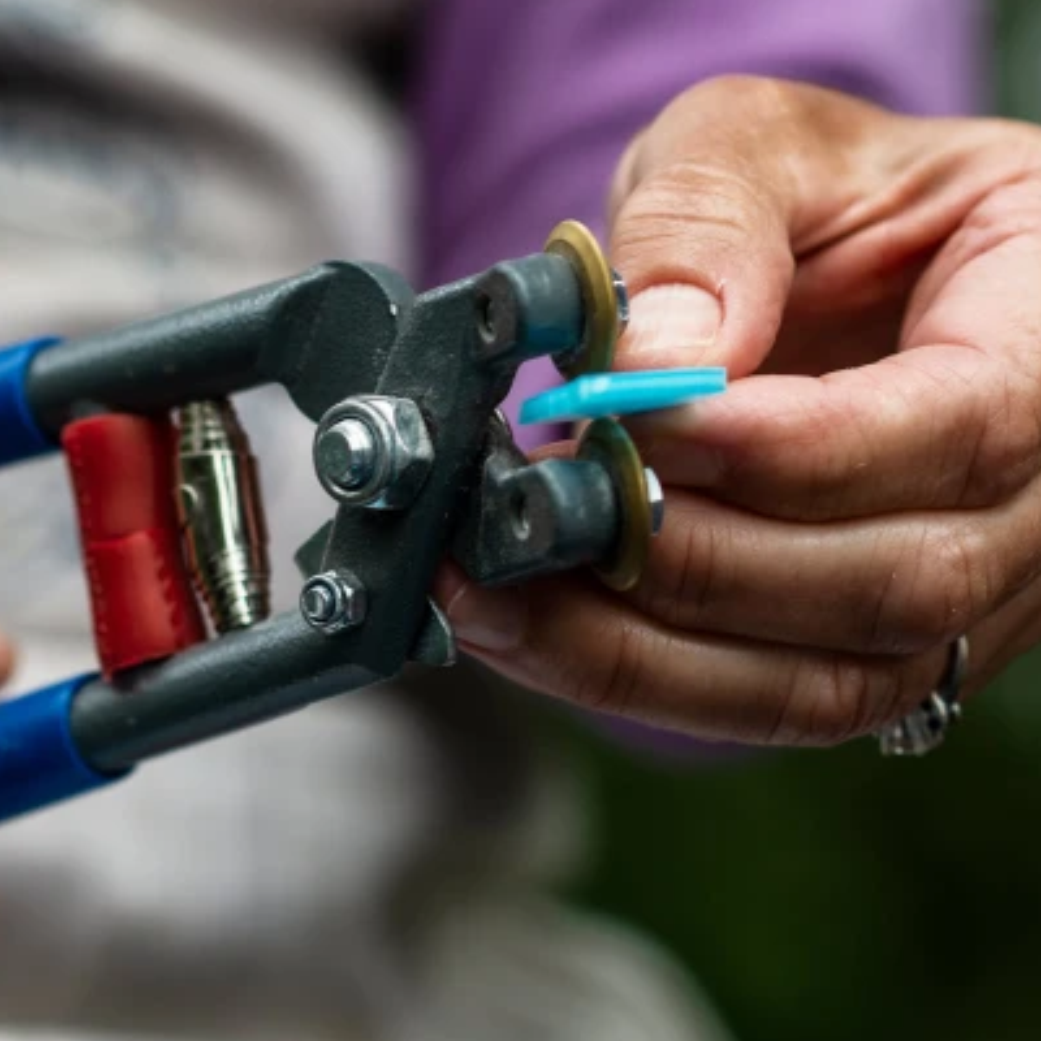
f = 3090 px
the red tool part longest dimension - 35 mm.
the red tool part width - 14 mm.
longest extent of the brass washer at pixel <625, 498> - 21 mm.
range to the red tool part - 436 mm.
